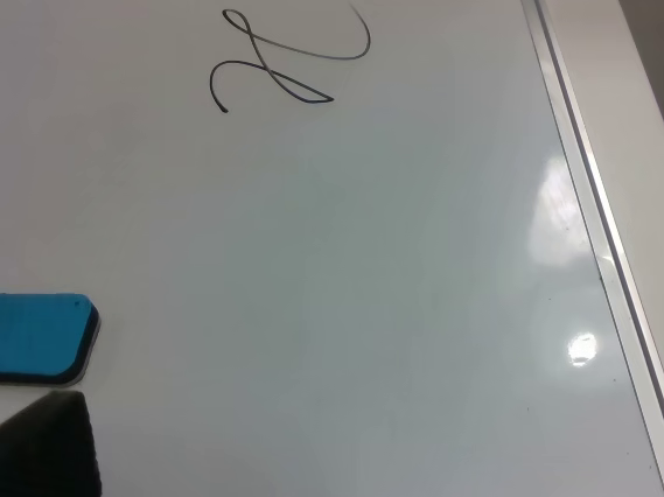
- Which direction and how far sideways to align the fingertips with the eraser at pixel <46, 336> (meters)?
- Left by 0.185 m.
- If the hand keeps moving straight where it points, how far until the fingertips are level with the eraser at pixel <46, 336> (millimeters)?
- 277 mm.
